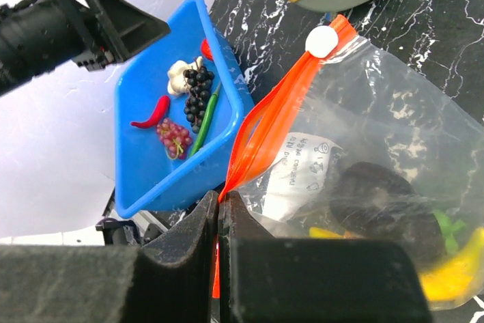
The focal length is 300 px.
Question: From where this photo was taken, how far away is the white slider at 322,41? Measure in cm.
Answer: ~15.5 cm

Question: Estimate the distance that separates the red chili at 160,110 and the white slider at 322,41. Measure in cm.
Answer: ~62.3 cm

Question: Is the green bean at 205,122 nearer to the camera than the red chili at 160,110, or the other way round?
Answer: The green bean

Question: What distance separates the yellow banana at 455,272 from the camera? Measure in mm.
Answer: ~289 mm

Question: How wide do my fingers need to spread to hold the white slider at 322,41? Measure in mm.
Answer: ~17 mm

